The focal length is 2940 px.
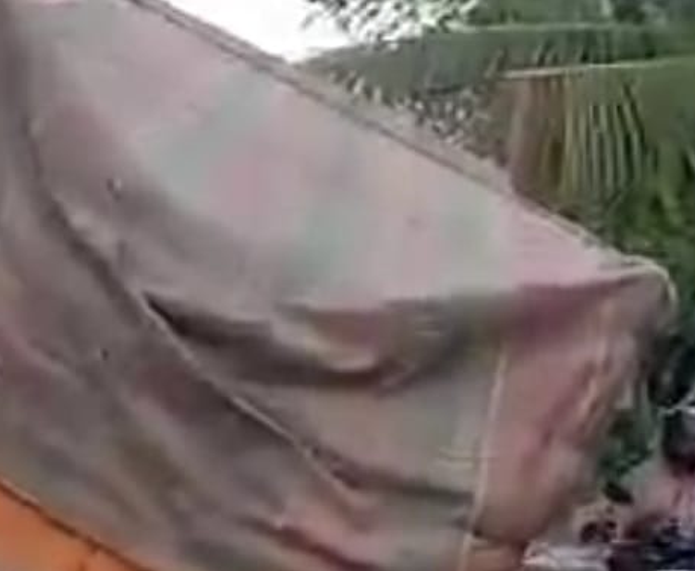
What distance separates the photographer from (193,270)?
366 inches

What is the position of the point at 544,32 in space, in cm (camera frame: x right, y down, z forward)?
(108, -139, 1619)

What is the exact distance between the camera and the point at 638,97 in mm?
15366

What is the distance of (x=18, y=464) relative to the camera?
30.1 feet

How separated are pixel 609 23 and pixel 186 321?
778 cm

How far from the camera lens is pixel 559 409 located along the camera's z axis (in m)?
9.28

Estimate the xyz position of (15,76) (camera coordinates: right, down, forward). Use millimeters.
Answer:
(-1088, -686, 9604)

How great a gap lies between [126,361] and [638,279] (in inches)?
65.1

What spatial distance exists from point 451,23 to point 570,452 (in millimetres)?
9307

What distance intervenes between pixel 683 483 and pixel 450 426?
2.96 metres

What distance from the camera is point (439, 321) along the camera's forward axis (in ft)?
30.1

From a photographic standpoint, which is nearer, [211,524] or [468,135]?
[211,524]

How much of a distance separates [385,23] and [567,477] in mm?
16889

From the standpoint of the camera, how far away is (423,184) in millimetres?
9589

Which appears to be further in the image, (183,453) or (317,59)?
(317,59)

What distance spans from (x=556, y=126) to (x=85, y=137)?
6.04 meters

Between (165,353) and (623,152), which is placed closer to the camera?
(165,353)

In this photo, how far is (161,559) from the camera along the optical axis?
29.8 feet

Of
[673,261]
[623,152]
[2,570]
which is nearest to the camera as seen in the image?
[2,570]

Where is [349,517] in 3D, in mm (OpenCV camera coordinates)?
(5, 719, 9124)

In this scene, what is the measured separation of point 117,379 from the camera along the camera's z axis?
925 cm

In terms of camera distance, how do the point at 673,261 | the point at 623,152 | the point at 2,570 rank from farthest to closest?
the point at 673,261
the point at 623,152
the point at 2,570

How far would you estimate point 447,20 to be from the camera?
19.8 metres
